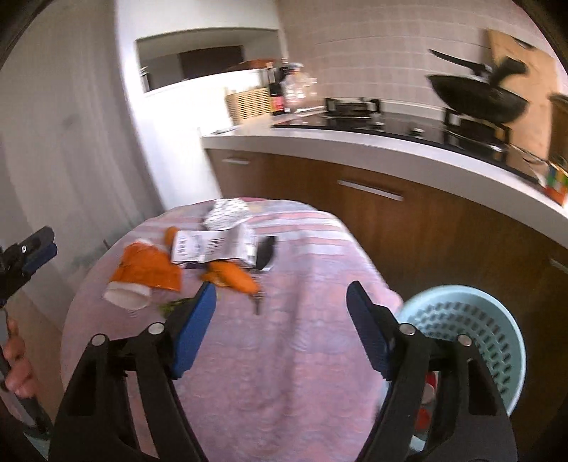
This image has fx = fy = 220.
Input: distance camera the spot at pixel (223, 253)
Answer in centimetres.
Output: The spot at pixel (223, 253) is at a depth of 29.1cm.
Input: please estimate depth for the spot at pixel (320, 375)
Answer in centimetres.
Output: The spot at pixel (320, 375) appears at a camera distance of 18.4cm.
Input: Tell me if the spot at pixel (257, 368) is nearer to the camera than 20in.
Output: yes
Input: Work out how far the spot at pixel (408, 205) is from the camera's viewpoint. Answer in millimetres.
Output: The spot at pixel (408, 205) is at a depth of 374mm.
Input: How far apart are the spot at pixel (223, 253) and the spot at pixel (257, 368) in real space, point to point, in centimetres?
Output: The straight-line distance between the spot at pixel (223, 253) and the spot at pixel (257, 368) is 15.6cm.
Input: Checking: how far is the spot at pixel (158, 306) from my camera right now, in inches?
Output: From the lens, the spot at pixel (158, 306) is about 10.9in away.
